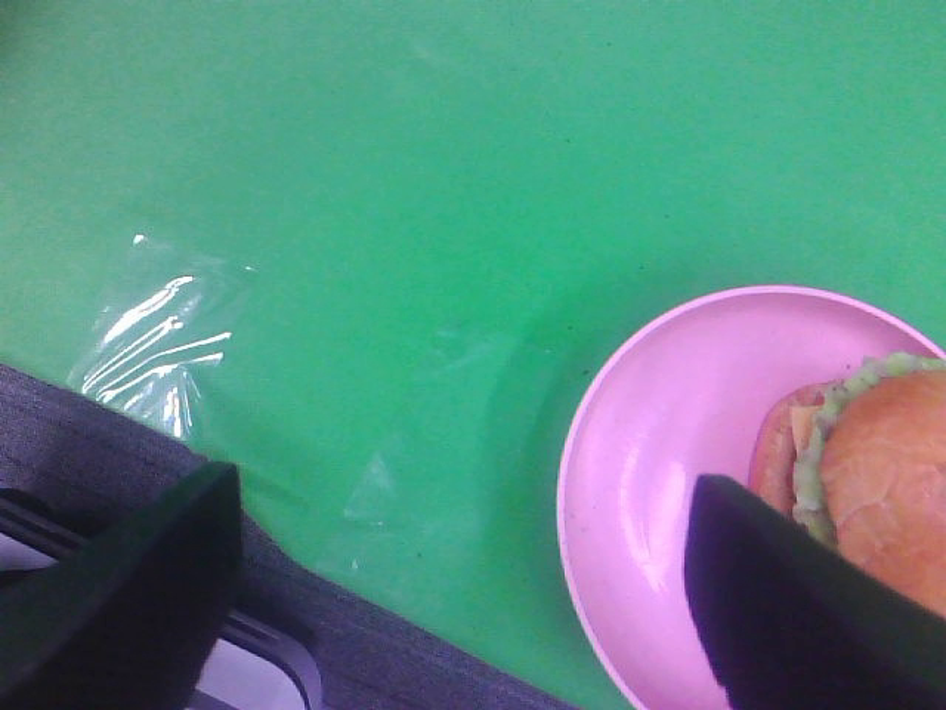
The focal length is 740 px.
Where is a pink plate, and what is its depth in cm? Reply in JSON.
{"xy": [674, 407], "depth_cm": 34.4}
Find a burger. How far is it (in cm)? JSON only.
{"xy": [849, 457], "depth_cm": 26.9}
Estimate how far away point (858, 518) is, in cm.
26.4
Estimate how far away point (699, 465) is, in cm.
34.1
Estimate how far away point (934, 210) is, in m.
0.379
